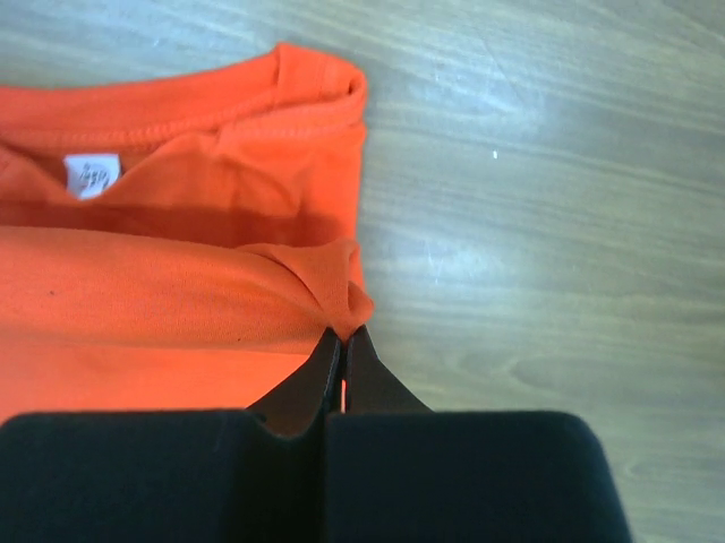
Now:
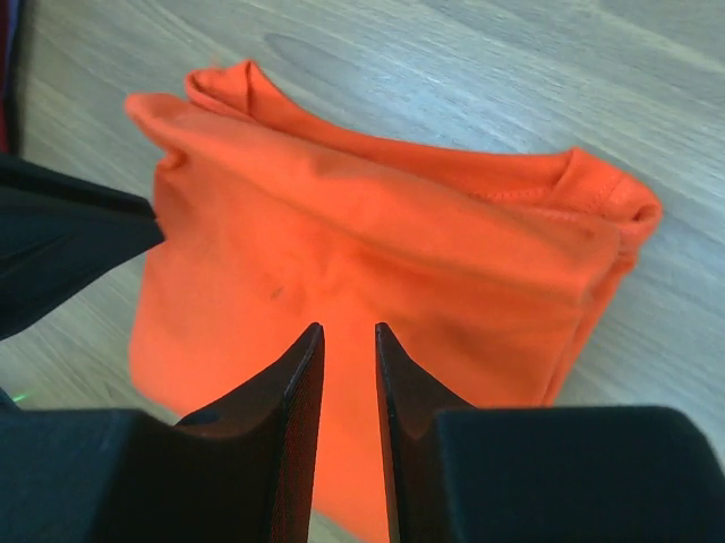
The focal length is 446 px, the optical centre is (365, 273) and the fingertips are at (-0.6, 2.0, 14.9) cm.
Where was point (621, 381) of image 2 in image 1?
[398, 218]
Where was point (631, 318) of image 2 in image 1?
[388, 164]
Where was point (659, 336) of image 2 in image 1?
[413, 171]
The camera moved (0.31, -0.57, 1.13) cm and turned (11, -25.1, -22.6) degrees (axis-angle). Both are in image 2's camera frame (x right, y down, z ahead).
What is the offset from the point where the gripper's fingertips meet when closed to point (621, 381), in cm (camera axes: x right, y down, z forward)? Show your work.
Same point in image 1: (398, 218)
Lens distortion: small, but the point shifts too little to triangulate reliably
Depth by eye ≈ 18.5 cm
Right of the camera = (x − centre x) × depth ÷ focal length = (621 − 365) × 18.5 ÷ 446 = 10.6 cm
Down from the camera = (y − centre y) × depth ÷ focal length = (381 − 273) × 18.5 ÷ 446 = 4.5 cm
From the fingertips = (right, down, depth) − fingertips = (10.6, 4.5, 18.5) − (-0.6, 2.0, 14.9) = (11.2, 2.5, 3.6) cm
Is that point where the fingertips would close? no
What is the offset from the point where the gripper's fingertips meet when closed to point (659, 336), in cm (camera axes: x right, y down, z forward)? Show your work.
Same point in image 1: (413, 171)
Lens distortion: small, but the point shifts too little to triangulate reliably
Depth by eye ≈ 17.6 cm
Right of the camera ≈ 11.8 cm
Down from the camera ≈ 2.5 cm
From the fingertips = (right, down, depth) − fingertips = (11.8, 2.5, 17.6) − (-0.6, 2.0, 14.9) = (12.4, 0.5, 2.7) cm
Is that point where the fingertips would close? no
